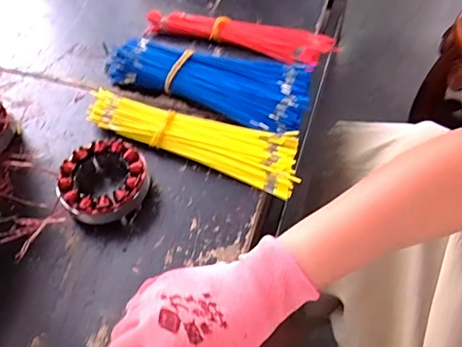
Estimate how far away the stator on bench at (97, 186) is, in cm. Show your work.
Edges: (56, 182), (151, 182)
Physical size ≈ 9.6 cm
Size in the image = 151 − 56 = 95 px
Focal length ≈ 450 px
Depth = focal length × physical size ÷ size in the image = 450 × 9.6 ÷ 95 = 45.5 cm
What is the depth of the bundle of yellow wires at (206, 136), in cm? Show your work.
Edges: (87, 118), (295, 163)
Physical size ≈ 23.5 cm
Size in the image = √((295 − 87)² + (163 − 118)²) = 213 px
Depth = focal length × physical size ÷ size in the image = 450 × 23.5 ÷ 213 = 49.6 cm
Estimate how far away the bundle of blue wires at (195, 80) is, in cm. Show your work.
Edges: (104, 68), (308, 102)
Physical size ≈ 24.7 cm
Size in the image = √((308 − 104)² + (102 − 68)²) = 207 px
Depth = focal length × physical size ÷ size in the image = 450 × 24.7 ÷ 207 = 53.7 cm
